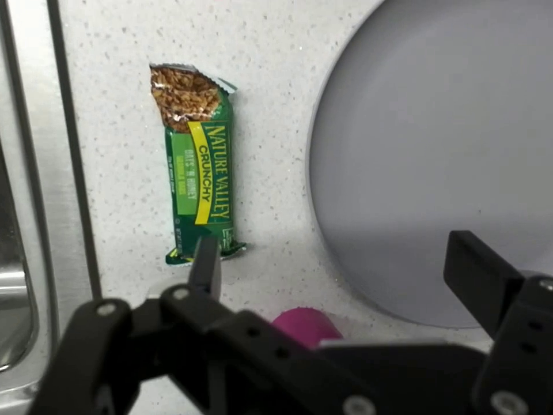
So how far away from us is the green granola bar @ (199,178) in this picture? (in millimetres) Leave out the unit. 268
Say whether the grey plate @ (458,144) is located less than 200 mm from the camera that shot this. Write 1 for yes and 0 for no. 0
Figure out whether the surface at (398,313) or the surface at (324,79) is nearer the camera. surface at (324,79)
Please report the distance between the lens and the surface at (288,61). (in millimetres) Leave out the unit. 276
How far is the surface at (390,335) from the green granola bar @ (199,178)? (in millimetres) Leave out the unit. 195
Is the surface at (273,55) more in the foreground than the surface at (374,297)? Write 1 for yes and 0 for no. 1
